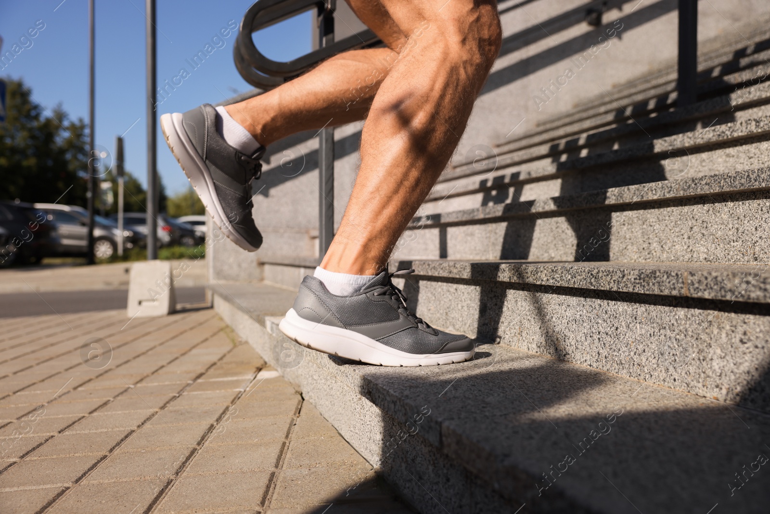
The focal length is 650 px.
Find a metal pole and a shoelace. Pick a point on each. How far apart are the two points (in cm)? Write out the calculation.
Metal pole: at (325, 154), depth ≈ 184.0 cm
Shoelace: at (403, 300), depth ≈ 112.8 cm
Gap across the image ≈ 41.4 cm
Depth gap = 184.0 - 112.8 = 71.2 cm
Straight-line distance = sqrt(gap across the image^2 + depth gap^2) = sqrt(41.4^2 + 71.2^2) = 82.4 cm
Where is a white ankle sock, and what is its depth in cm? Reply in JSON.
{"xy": [342, 281], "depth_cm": 106.9}
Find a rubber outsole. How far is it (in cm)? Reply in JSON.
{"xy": [358, 345], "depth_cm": 108.0}
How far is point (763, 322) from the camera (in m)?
0.783
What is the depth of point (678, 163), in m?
1.481
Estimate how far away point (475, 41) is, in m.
1.071
